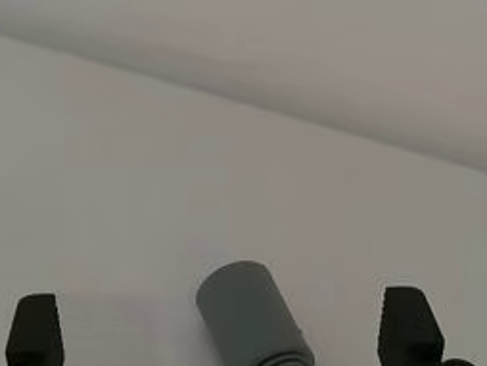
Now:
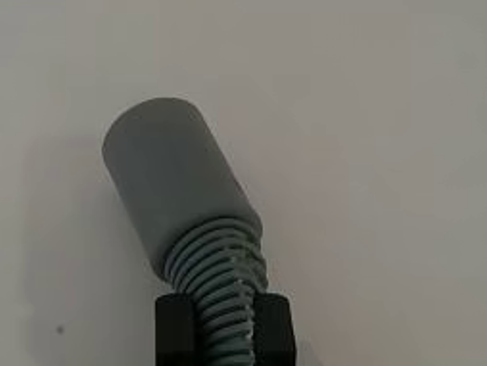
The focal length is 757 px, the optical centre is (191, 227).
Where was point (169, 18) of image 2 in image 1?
[245, 203]
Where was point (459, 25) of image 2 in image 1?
[465, 221]
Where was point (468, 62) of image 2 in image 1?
[473, 249]
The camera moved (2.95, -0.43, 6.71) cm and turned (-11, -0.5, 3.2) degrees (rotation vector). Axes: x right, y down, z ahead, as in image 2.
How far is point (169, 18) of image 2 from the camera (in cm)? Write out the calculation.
Same point in image 1: (245, 203)
Lens distortion: small
Corrected for the turn = (245, 203) rotated by (11, 0.5, -3.2) degrees = (248, 52)
Parallax in x = 248 - 169 = 79 px
Pixels from centre = 248 - 191 = 57 px
Depth = (focal length * move right - pixels from centre * move ahead) / parallax = (757 * 2.95 - 57 * 6.71) / 79 = (2233.15 - 382.47) / 79 = 1850.68 / 79 = 23.4 cm
